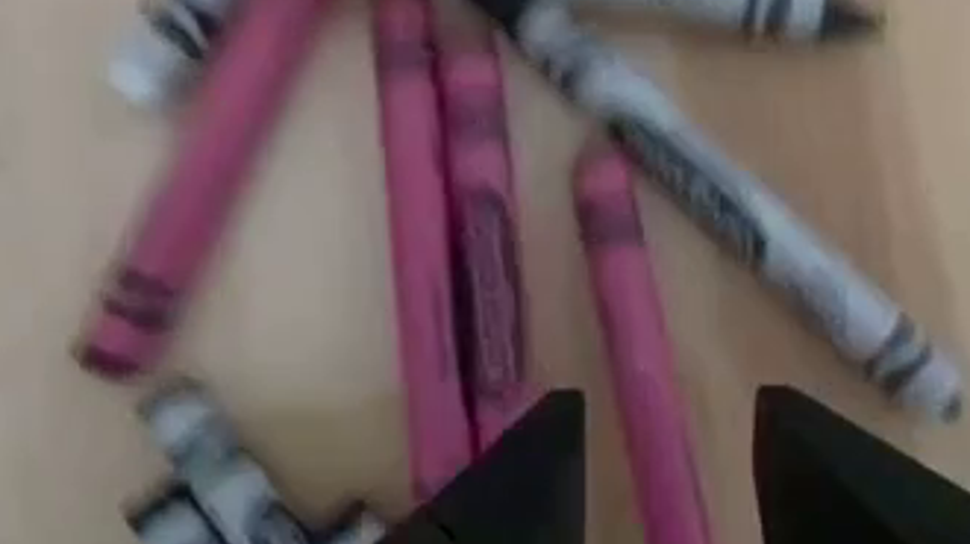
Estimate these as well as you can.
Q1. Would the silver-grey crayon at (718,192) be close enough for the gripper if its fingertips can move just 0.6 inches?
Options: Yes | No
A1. No

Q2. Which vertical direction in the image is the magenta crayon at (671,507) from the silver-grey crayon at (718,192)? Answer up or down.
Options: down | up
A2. down

